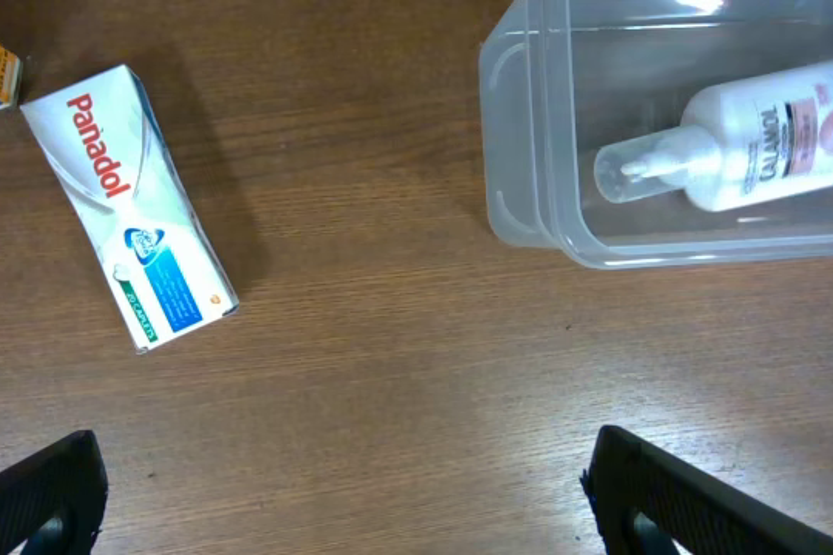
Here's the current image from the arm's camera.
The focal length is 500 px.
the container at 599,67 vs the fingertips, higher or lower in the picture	Higher
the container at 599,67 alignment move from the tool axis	Right 5 inches, up 2 inches
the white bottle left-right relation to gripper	Right
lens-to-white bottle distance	10 inches
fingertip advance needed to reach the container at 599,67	9 inches
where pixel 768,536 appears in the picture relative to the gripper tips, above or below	Below
